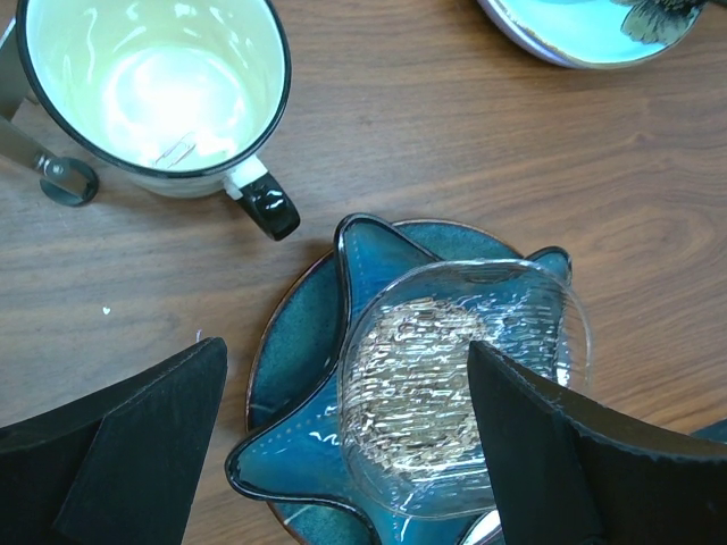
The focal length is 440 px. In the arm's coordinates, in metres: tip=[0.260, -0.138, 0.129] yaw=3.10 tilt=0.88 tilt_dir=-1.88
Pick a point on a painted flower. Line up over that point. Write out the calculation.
Painted flower: at (654, 22)
Where the gripper would land: (299, 321)
Gap right in the picture ≈ 0.243 m
Gap up in the picture ≈ 0.203 m
Picture right, in the arm's axes = (cos(yaw), sin(yaw)) = (cos(3.10), sin(3.10)) = (-0.999, 0.042)
Picture up, in the arm's axes = (-sin(yaw), cos(yaw)) = (-0.042, -0.999)
Move = gap right × picture right + gap up × picture up = 0.243 × (-0.999, 0.042) + 0.203 × (-0.042, -0.999) = (-0.251, -0.193) m
Target = tip + move = (0.260, -0.138) + (-0.251, -0.193) = (0.009, -0.331) m
Length of the move = √((-0.251)² + (-0.193)²) = 0.317 m
Lined up before the move (within 0.02 m)? 0.317 ≥ 0.02, so no
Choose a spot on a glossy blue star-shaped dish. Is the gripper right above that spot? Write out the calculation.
Glossy blue star-shaped dish: at (289, 462)
Where the gripper would land: (299, 321)
Gap right in the picture ≈ -0.008 m
Gap up in the picture ≈ -0.066 m
Picture right, in the arm's axes = (cos(yaw), sin(yaw)) = (cos(3.10), sin(3.10)) = (-0.999, 0.042)
Picture up, in the arm's axes = (-sin(yaw), cos(yaw)) = (-0.042, -0.999)
Move = gap right × picture right + gap up × picture up = -0.008 × (-0.999, 0.042) + (-0.066) × (-0.042, -0.999) = (0.011, 0.066) m
Target = tip + move = (0.260, -0.138) + (0.011, 0.066) = (0.271, -0.072) m
Length of the move = √(0.011² + 0.066²) = 0.067 m
Lined up (within 0.02 m)? 0.067 ≥ 0.02, so no
